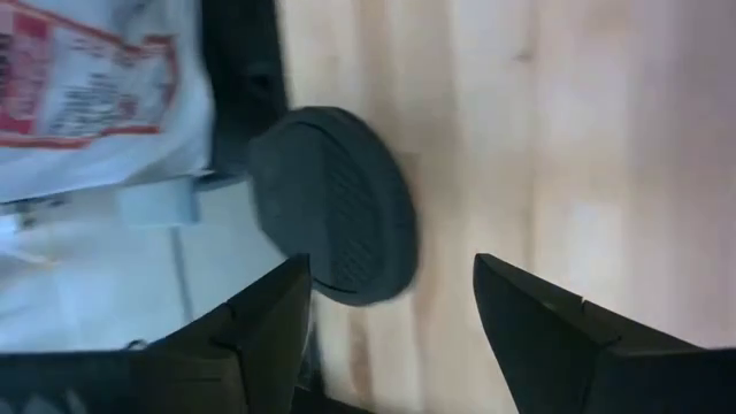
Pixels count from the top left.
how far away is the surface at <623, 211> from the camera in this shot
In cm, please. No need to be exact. 20cm
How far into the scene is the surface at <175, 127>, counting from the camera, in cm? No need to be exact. 72cm
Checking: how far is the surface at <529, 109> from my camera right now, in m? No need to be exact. 0.22m
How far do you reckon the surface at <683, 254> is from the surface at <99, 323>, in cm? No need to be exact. 274cm
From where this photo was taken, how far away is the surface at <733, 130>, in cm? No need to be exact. 17cm
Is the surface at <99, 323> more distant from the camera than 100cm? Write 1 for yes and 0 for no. 1
